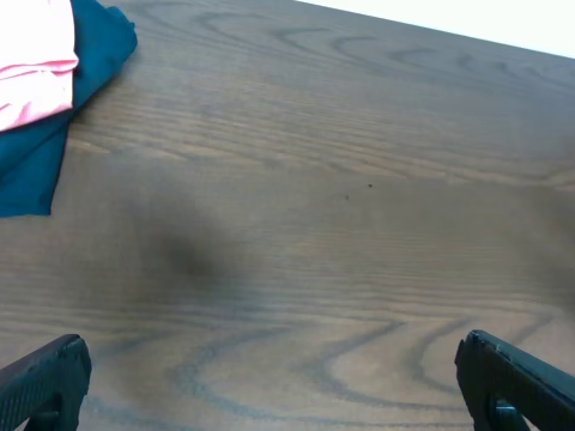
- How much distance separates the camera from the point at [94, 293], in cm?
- It's about 31.2 cm away.
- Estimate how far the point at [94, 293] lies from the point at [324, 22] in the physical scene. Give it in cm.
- I'd say 52.6 cm.
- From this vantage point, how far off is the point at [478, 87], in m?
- The camera is 0.645 m from the point at [478, 87].
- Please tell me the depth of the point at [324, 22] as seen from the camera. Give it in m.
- 0.616 m or so.
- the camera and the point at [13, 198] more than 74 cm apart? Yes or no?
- No
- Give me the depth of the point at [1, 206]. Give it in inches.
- It's roughly 12.3 in from the lens.
